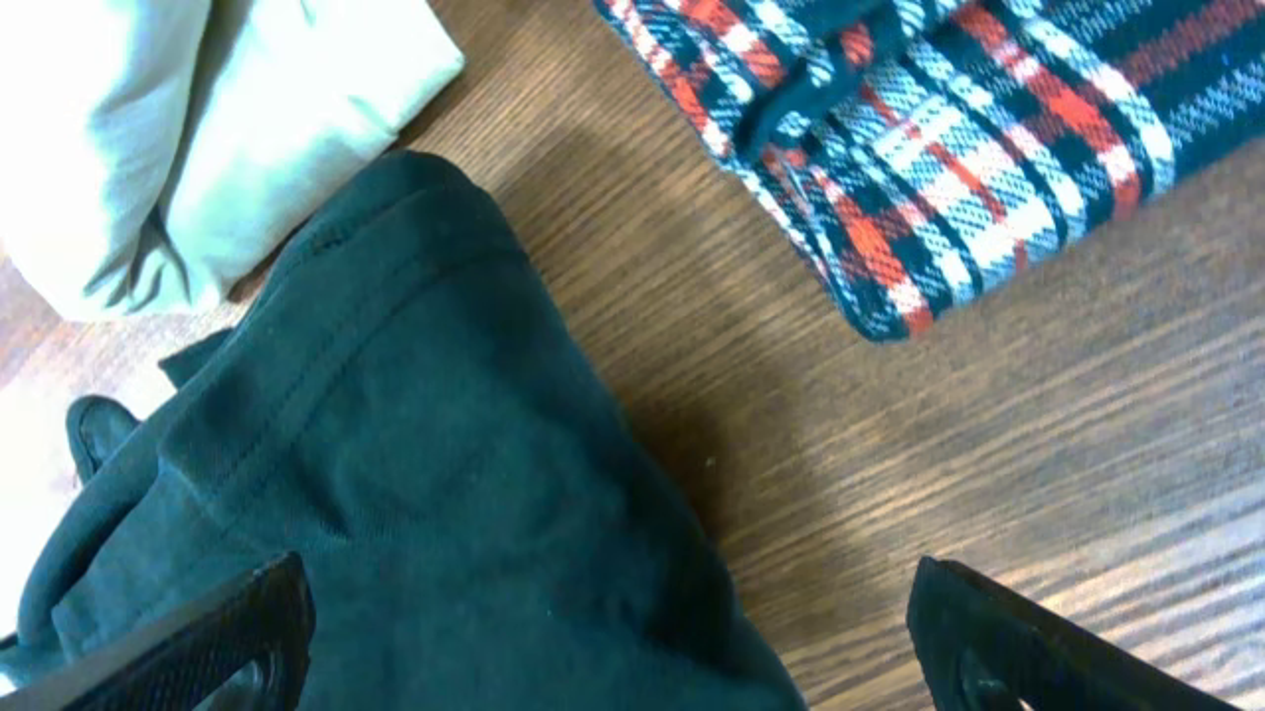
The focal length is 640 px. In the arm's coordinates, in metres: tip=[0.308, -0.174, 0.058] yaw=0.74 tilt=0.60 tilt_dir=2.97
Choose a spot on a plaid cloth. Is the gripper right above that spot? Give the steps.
Plaid cloth: pixel (941, 131)
Where the gripper would land: (709, 522)
Error right in the image ≈ 0.045 m
Error up in the image ≈ 0.074 m
Image right, in the arm's axes = (cos(yaw), sin(yaw)) = (cos(0.74), sin(0.74)) = (0.738, 0.674)
Image up, in the arm's axes = (-sin(yaw), cos(yaw)) = (-0.674, 0.738)
Move = error right · image right + error up · image up = 0.045 · (0.738, 0.674) + 0.074 · (-0.674, 0.738) = (-0.017, 0.085) m
New position = tip + move = (0.308, -0.174) + (-0.017, 0.085) = (0.291, -0.089) m
Length of the move = √((-0.017)² + 0.085²) = 0.087 m
Lined up (within 0.02 m)? 0.087 ≥ 0.02, so no
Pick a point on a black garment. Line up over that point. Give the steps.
Black garment: pixel (388, 435)
Where the gripper would land: (709, 522)
Error right in the image ≈ -0.064 m
Error up in the image ≈ 0.018 m
Image right, in the arm's axes = (cos(yaw), sin(yaw)) = (cos(0.74), sin(0.74)) = (0.738, 0.674)
Image up, in the arm's axes = (-sin(yaw), cos(yaw)) = (-0.674, 0.738)
Move = error right · image right + error up · image up = -0.064 · (0.738, 0.674) + 0.018 · (-0.674, 0.738) = (-0.059, -0.030) m
New position = tip + move = (0.308, -0.174) + (-0.059, -0.030) = (0.249, -0.204) m
Length of the move = √((-0.059)² + (-0.030)²) = 0.066 m
Lined up before the move (within 0.02 m)? 0.066 ≥ 0.02, so no
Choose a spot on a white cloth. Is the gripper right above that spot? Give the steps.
White cloth: pixel (208, 109)
Where the gripper would land: (709, 522)
Error right in the image ≈ -0.149 m
Error up in the image ≈ 0.109 m
Image right, in the arm's axes = (cos(yaw), sin(yaw)) = (cos(0.74), sin(0.74)) = (0.738, 0.674)
Image up, in the arm's axes = (-sin(yaw), cos(yaw)) = (-0.674, 0.738)
Move = error right · image right + error up · image up = -0.149 · (0.738, 0.674) + 0.109 · (-0.674, 0.738) = (-0.183, -0.020) m
New position = tip + move = (0.308, -0.174) + (-0.183, -0.020) = (0.125, -0.194) m
Length of the move = √((-0.183)² + (-0.020)²) = 0.184 m
Lined up (within 0.02 m)? 0.184 ≥ 0.02, so no
